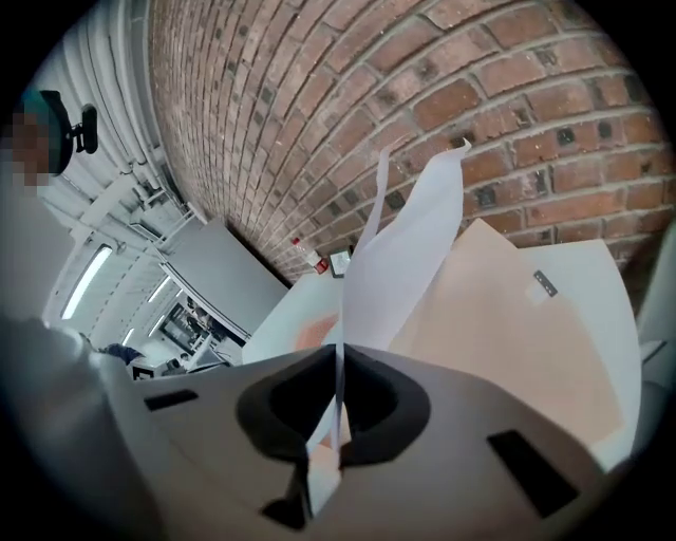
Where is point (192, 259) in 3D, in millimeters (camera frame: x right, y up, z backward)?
(-1025, 57, -899)

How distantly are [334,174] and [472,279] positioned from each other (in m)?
0.369

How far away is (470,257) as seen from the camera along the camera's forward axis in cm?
20.4

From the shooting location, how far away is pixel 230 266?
105.8 centimetres

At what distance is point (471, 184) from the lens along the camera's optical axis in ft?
0.705

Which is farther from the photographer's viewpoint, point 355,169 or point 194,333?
point 194,333

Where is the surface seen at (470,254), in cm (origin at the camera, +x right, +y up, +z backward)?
(20.8, 2.1, -20.6)

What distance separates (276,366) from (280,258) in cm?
108.0

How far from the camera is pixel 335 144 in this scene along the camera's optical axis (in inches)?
11.88

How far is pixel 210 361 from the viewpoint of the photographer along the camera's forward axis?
44.05 inches

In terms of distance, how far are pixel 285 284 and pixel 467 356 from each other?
1568mm

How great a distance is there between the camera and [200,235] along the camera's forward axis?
944mm

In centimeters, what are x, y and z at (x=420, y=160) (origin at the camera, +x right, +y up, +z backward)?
(15.3, 19.7, -24.0)

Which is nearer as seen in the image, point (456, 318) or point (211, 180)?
point (456, 318)

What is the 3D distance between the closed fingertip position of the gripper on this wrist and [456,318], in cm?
17.9

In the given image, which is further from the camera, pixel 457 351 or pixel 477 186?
pixel 477 186

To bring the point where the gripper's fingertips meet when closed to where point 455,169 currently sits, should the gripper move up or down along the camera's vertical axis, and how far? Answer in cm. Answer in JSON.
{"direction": "up", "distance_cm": 22.3}

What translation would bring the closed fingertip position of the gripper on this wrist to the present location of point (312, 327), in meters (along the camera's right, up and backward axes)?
(-0.061, -0.107, -0.304)

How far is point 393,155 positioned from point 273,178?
414 mm

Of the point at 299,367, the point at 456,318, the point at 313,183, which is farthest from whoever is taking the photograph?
the point at 313,183

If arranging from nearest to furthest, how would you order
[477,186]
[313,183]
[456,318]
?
[456,318]
[477,186]
[313,183]

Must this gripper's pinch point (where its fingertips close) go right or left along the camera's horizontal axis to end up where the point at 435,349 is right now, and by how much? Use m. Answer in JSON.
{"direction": "right", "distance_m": 0.134}

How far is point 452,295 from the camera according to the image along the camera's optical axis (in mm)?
199

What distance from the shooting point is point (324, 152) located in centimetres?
33.0

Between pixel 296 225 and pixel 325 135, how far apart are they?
396mm

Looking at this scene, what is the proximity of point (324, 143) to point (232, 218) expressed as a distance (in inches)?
40.46

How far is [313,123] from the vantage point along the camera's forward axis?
281mm
